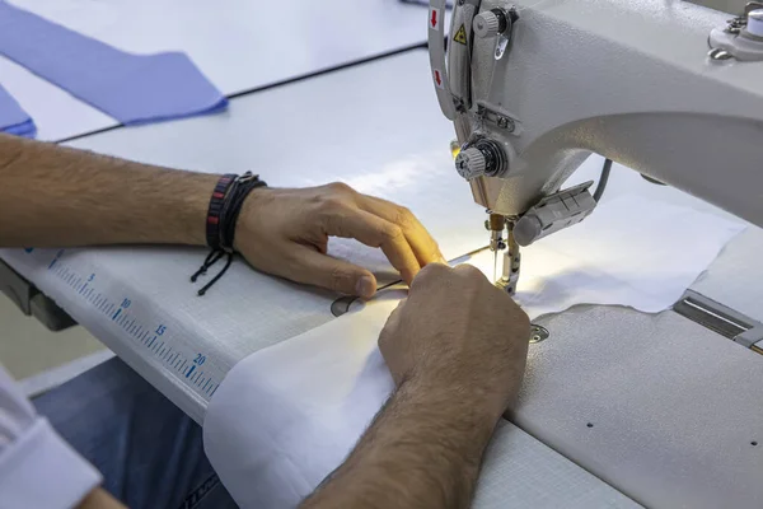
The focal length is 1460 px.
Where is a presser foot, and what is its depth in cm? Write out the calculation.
Pixel: (504, 252)
Edge pixels: (496, 214), (510, 294)
Apparent span = √((510 - 496)² + (294 - 214)²) = 81 px
Real span ≈ 6.5 cm
Distance = focal length × real span / apparent span = 1460 × 6.5 / 81 = 117.2 cm
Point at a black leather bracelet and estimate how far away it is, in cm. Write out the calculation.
Pixel: (224, 222)
Edge pixels: (201, 294), (239, 176)
Apparent span = √((239 - 201)² + (294 - 176)²) = 124 px
Real span ≈ 10.6 cm
Distance = focal length × real span / apparent span = 1460 × 10.6 / 124 = 124.8 cm
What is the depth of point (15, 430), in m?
0.858
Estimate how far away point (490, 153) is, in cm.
109.8
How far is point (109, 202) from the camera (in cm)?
126.7
